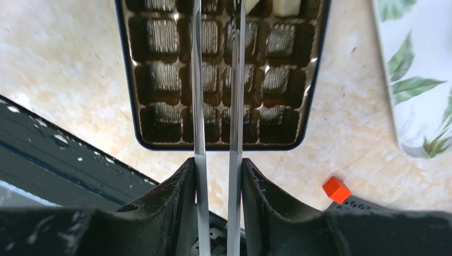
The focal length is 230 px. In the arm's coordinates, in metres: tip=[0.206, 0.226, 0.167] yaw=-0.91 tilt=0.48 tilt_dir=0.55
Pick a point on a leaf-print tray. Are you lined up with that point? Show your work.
Leaf-print tray: pixel (413, 21)
Spot straight below the gripper: (216, 110)
Gap right in the image ≈ 0.221 m
Gap up in the image ≈ 0.093 m
Image right, in the arm's axes = (cos(yaw), sin(yaw)) = (cos(-0.91), sin(-0.91)) = (0.614, -0.790)
Image up, in the arm's axes = (-sin(yaw), cos(yaw)) = (0.790, 0.614)
Move = gap right × image right + gap up × image up = 0.221 × (0.614, -0.790) + 0.093 × (0.790, 0.614) = (0.209, -0.117) m
New position = tip + move = (0.206, 0.226) + (0.209, -0.117) = (0.415, 0.109) m
Distance to move = √(0.209² + (-0.117)²) = 0.240 m
Lined up (within 0.02 m)? 0.240 ≥ 0.02, so no
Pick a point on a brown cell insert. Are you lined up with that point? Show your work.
Brown cell insert: pixel (278, 127)
Spot straight below the gripper: (216, 110)
Gap right in the image ≈ 0.071 m
Gap up in the image ≈ -0.022 m
Image right, in the arm's axes = (cos(yaw), sin(yaw)) = (cos(-0.91), sin(-0.91)) = (0.614, -0.790)
Image up, in the arm's axes = (-sin(yaw), cos(yaw)) = (0.790, 0.614)
Move = gap right × image right + gap up × image up = 0.071 × (0.614, -0.790) + (-0.022) × (0.790, 0.614) = (0.026, -0.070) m
New position = tip + move = (0.206, 0.226) + (0.026, -0.070) = (0.232, 0.156) m
Distance to move = √(0.026² + (-0.070)²) = 0.075 m
Lined up (within 0.02 m)? 0.075 ≥ 0.02, so no
